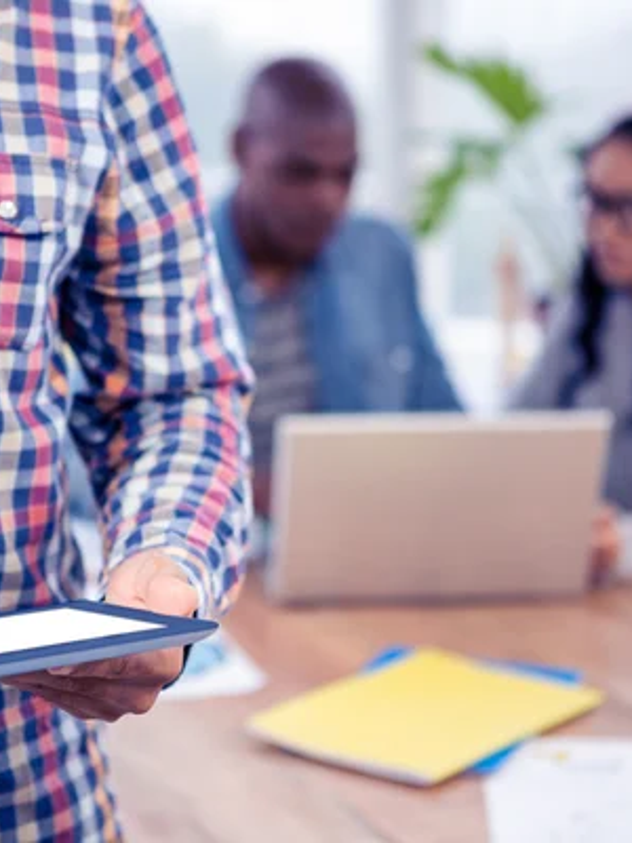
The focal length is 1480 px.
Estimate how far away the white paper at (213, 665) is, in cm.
183.1
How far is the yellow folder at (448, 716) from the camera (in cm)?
165.8
